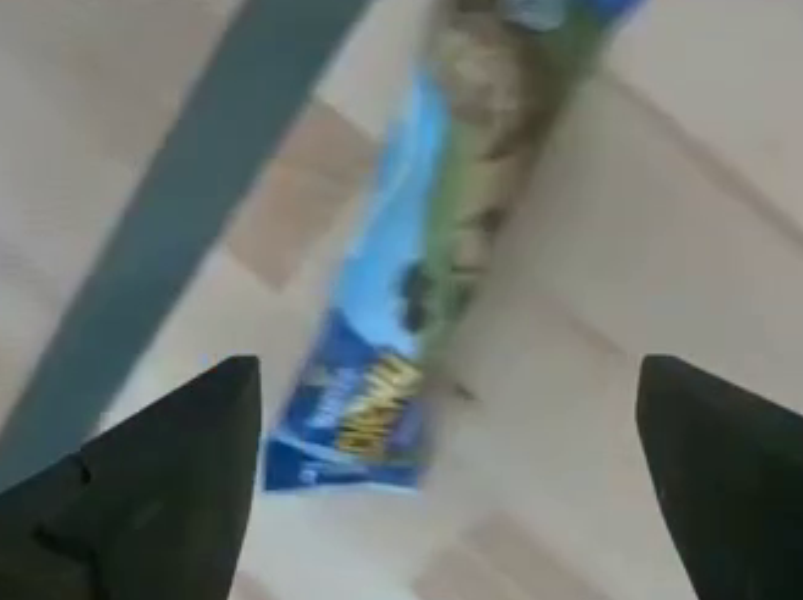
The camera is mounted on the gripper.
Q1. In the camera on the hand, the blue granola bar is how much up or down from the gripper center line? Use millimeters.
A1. 9 up

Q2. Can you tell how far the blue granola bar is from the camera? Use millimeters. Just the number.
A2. 158

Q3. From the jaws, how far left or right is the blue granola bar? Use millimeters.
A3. 5 right

